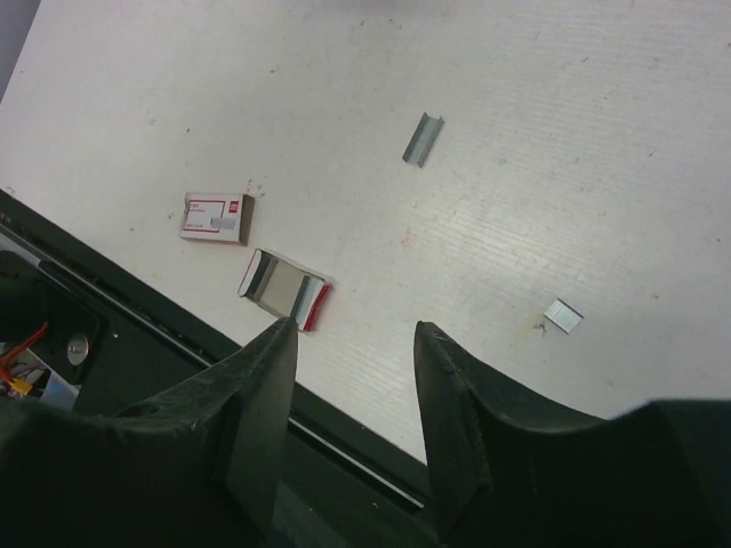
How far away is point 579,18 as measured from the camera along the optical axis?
27.5 cm

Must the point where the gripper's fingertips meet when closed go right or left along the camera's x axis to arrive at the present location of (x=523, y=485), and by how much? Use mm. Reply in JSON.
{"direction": "right", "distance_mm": 23}

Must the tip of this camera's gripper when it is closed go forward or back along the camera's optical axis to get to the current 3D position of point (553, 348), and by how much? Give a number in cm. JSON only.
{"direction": "forward", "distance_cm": 10.6}

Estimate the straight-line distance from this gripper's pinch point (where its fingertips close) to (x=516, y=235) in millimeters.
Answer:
162

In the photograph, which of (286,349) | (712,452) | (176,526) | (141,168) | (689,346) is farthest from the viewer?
(141,168)

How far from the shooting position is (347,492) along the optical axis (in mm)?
295

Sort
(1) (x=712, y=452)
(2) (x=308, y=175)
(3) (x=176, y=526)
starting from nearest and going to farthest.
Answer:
(1) (x=712, y=452)
(3) (x=176, y=526)
(2) (x=308, y=175)

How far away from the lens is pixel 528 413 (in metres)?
0.072

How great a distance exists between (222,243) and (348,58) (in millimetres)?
177

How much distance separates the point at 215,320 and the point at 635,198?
30.4 centimetres

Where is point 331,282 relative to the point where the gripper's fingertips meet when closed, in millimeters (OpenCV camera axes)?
(-20, -12, 173)

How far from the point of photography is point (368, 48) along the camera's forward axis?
33.7cm

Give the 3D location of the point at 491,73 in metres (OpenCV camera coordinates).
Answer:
(0.084, -0.131, 0.294)

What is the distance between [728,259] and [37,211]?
0.608 meters

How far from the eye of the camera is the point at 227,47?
0.401 meters

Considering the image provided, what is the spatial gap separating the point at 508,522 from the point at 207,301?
339 mm

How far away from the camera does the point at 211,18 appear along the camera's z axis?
0.415m

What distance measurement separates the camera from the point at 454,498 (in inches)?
3.52

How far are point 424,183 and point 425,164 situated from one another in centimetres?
1.3

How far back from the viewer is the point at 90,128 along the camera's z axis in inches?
18.47

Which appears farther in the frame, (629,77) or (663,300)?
(629,77)

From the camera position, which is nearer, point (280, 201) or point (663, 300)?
point (663, 300)

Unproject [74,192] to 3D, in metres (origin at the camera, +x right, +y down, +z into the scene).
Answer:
(-0.302, -0.084, 0.465)

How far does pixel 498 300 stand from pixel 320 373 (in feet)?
0.432

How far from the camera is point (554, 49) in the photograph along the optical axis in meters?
0.279

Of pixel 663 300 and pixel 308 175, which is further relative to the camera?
pixel 308 175

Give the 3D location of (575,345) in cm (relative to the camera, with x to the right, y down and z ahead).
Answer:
(11.9, 4.1, 25.1)
